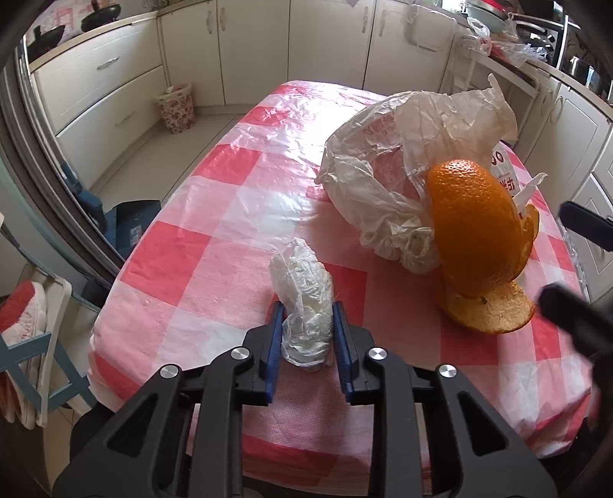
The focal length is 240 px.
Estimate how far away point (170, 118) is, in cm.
100.2
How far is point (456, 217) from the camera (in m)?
0.089
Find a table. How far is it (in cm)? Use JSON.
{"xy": [214, 245], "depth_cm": 15.6}
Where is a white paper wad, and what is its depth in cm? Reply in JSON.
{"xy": [305, 302], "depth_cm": 10.8}
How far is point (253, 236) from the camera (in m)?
0.163
